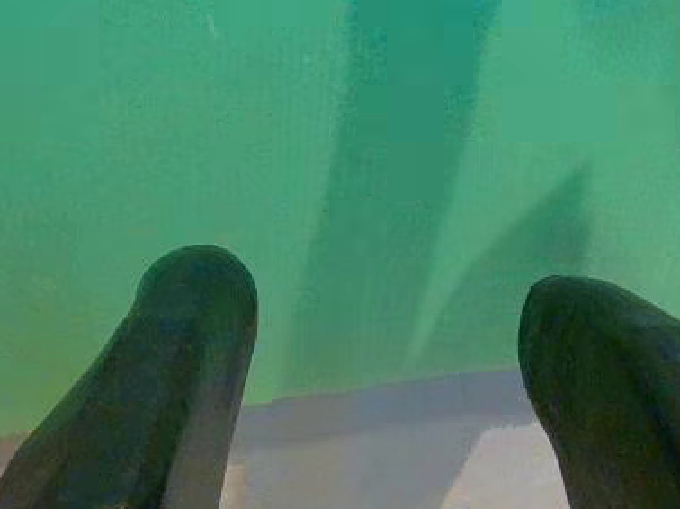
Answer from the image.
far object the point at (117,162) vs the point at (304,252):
point at (304,252)
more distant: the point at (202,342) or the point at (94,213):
point at (94,213)
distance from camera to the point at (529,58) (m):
0.23
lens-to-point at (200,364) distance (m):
0.07
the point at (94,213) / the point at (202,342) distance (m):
0.16
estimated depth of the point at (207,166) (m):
0.22
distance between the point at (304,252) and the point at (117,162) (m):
0.07
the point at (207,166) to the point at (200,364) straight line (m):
0.16
